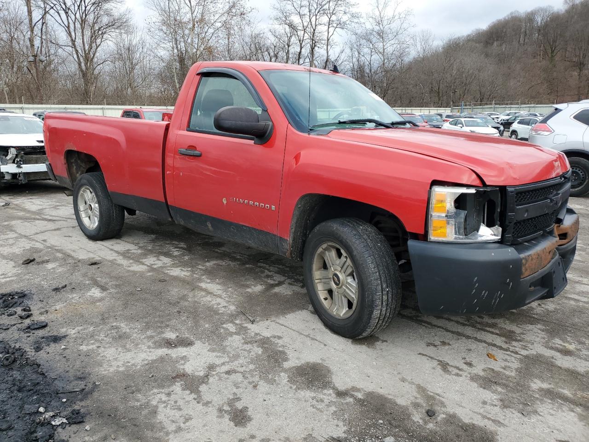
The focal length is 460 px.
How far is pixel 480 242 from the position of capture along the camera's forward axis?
105 inches

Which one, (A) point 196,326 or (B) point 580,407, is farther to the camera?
(A) point 196,326

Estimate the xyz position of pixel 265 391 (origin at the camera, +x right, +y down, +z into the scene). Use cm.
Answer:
(-17, 98, 267)

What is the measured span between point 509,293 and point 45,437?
2573 mm

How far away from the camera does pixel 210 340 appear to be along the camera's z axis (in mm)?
3248

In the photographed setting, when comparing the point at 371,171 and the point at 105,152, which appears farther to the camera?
the point at 105,152

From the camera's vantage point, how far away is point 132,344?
3.19 metres

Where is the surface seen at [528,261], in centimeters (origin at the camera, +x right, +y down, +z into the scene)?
(137, 24, 271)

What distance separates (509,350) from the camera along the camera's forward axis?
3166mm

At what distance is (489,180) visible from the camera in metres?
2.57

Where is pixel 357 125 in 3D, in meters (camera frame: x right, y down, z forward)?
(0.50, -0.75, 3.68)

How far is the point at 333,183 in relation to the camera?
308 cm

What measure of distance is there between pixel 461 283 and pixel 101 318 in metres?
2.65

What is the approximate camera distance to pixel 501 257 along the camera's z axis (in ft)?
8.51

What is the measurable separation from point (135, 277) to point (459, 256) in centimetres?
309

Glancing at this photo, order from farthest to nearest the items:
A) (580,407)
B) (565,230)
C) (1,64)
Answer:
(1,64)
(565,230)
(580,407)

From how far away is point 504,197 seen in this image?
104 inches

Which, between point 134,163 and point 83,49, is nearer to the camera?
point 134,163

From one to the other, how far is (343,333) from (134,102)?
135ft

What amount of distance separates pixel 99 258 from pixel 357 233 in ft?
10.5

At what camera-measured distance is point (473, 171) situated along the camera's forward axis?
258 cm

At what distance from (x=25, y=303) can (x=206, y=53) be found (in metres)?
29.2

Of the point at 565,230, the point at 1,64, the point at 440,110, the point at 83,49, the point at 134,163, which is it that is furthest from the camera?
the point at 440,110
